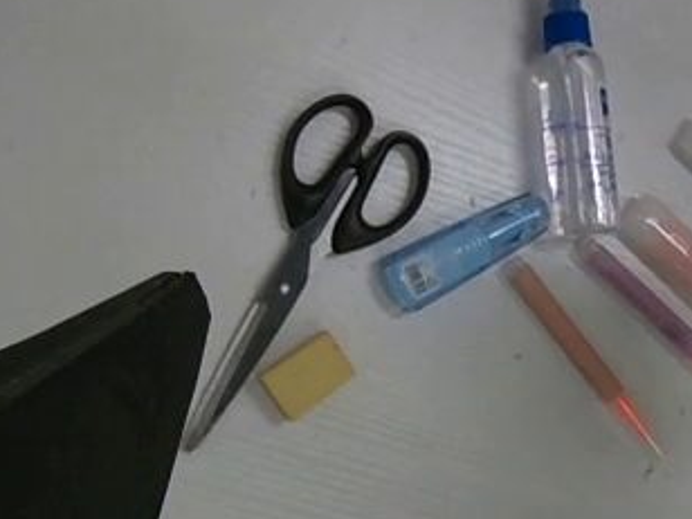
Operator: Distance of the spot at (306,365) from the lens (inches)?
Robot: That's 14.1 in.
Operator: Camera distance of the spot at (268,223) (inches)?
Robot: Depth: 14.6 in.
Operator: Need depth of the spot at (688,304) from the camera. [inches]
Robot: Estimated at 16.5 in.
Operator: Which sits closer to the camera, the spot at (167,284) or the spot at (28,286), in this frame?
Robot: Should be the spot at (167,284).
